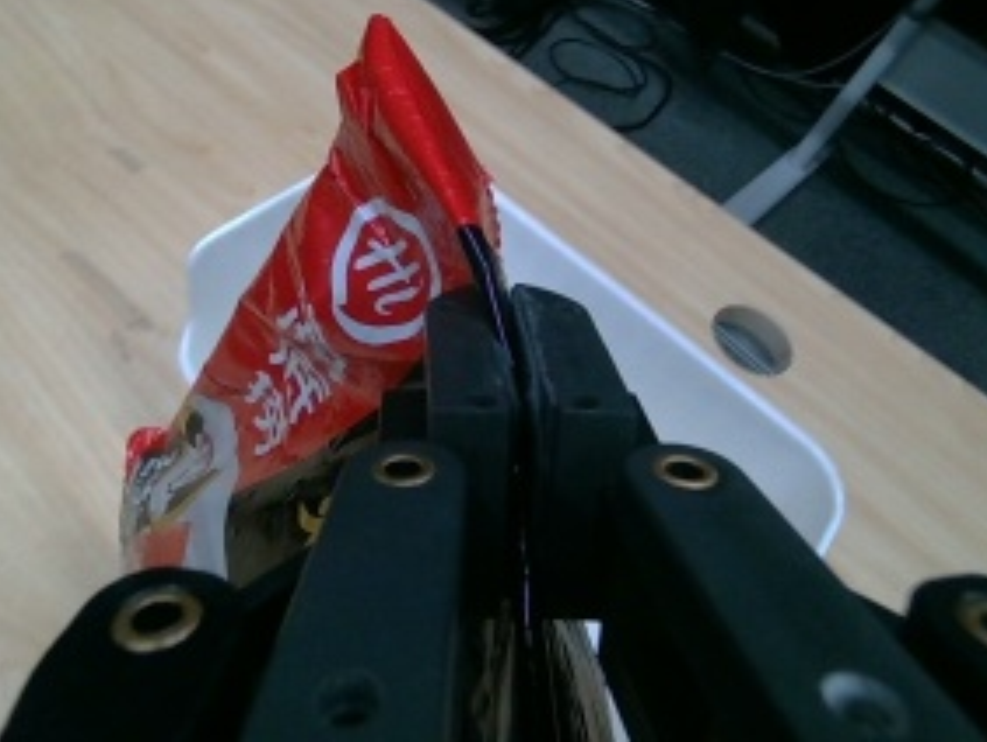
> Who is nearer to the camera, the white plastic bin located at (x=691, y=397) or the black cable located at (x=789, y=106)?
The nearer one is the white plastic bin.
